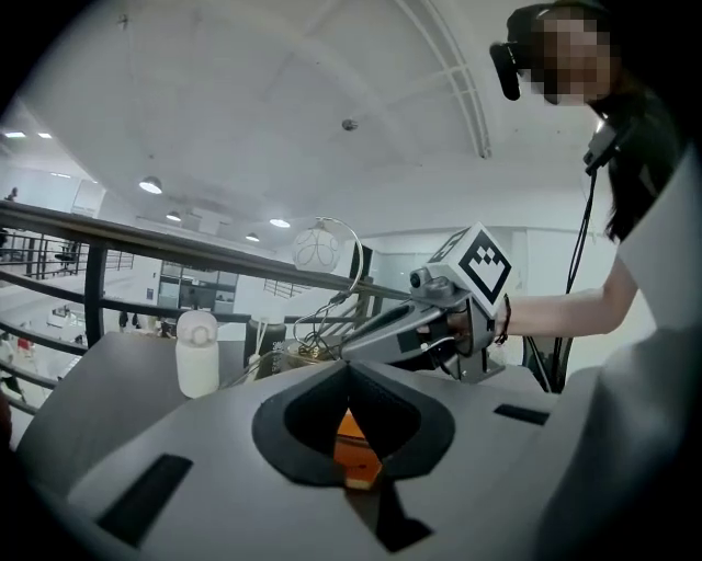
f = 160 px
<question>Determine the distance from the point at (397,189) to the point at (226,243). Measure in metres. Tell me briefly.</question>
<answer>Taking depth into account, the point at (397,189) and the point at (226,243) are 5.75 metres apart.</answer>
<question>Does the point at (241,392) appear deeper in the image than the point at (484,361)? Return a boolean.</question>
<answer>False</answer>
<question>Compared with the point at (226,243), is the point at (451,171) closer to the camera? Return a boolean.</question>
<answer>True</answer>
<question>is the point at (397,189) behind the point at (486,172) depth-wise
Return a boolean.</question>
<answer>True</answer>
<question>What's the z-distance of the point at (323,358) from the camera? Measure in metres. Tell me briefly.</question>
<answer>The camera sees the point at (323,358) at a depth of 0.44 metres.</answer>
